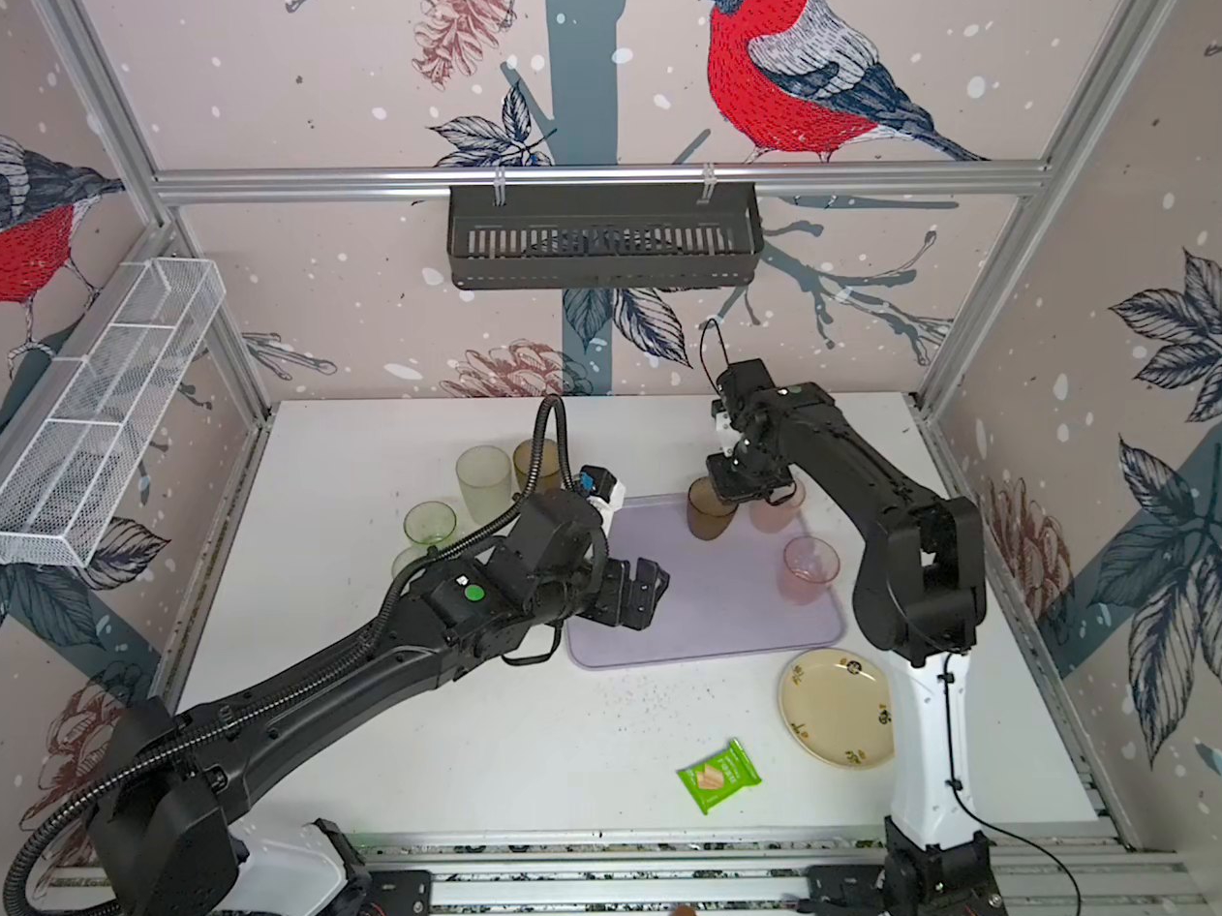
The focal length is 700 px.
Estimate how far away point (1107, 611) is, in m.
0.862
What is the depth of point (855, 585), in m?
0.631
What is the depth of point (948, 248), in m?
1.044
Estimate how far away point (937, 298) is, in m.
1.109
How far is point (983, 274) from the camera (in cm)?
106.3
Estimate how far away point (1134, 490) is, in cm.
81.1
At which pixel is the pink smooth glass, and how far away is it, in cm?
(801, 580), 92.2 cm
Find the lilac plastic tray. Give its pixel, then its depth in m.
(724, 595), 0.985 m
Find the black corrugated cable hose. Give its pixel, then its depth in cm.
(516, 506), 58.6 cm
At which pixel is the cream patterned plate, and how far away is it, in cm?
(835, 704), 87.3 cm
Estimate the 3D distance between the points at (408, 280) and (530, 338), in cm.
22.0
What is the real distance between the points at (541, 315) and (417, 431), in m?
0.307
